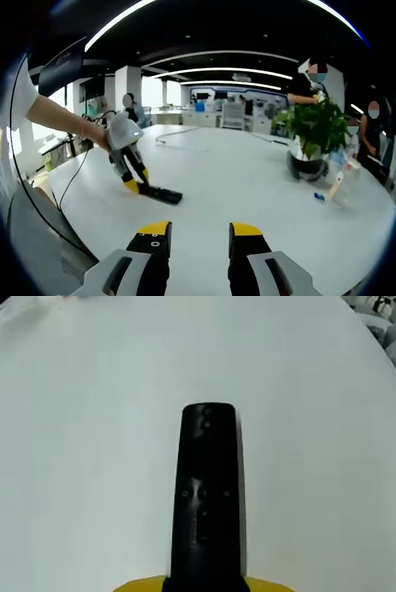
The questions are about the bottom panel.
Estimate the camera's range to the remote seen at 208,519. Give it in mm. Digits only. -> 114
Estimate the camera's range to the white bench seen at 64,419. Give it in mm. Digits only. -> 188
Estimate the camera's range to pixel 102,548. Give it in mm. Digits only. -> 131
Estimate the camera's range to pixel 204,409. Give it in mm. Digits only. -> 148
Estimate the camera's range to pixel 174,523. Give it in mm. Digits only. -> 123
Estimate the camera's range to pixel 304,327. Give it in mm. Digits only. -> 239
